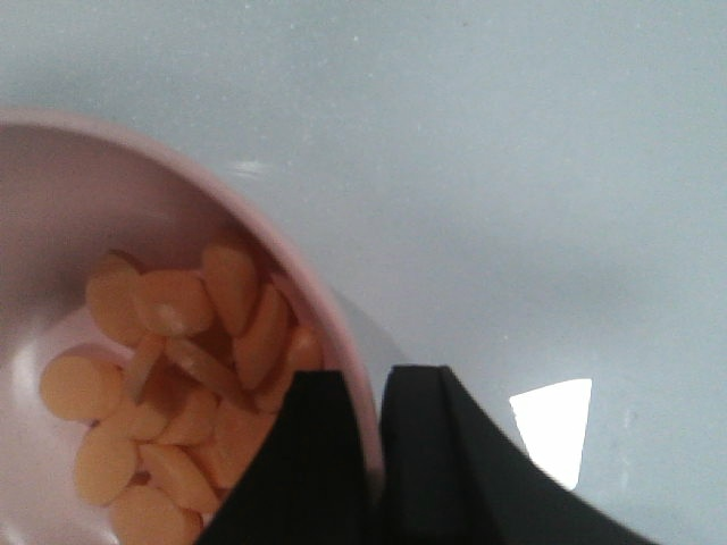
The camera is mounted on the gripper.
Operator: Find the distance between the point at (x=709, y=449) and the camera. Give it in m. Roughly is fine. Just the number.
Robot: 0.16
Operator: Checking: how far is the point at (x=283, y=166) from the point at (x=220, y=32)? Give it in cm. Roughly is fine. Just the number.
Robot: 4
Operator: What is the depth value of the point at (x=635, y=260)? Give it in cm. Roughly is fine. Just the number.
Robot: 16
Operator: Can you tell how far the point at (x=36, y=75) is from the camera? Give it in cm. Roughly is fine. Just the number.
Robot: 17
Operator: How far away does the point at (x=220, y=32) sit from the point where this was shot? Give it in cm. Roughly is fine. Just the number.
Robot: 16
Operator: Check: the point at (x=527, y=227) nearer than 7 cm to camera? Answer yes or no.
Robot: No.
